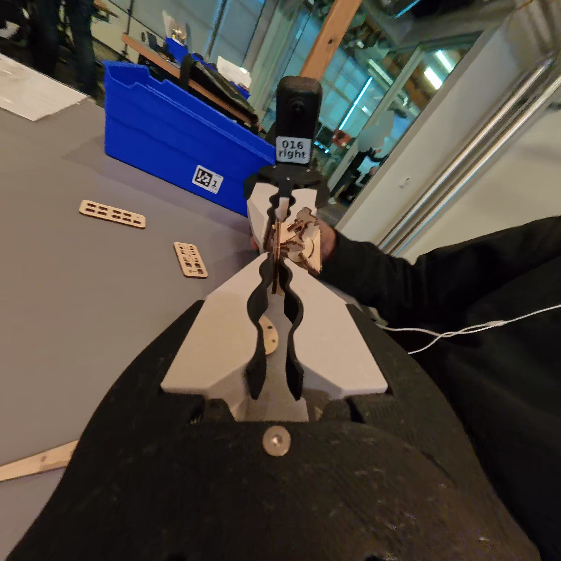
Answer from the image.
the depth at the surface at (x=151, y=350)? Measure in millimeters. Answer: about 75 mm
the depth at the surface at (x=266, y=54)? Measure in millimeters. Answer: about 4853 mm
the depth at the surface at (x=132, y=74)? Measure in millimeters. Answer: about 360 mm
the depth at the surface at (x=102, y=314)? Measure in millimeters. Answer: about 163 mm
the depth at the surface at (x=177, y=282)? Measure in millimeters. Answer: about 220 mm
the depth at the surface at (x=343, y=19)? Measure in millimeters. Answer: about 2049 mm
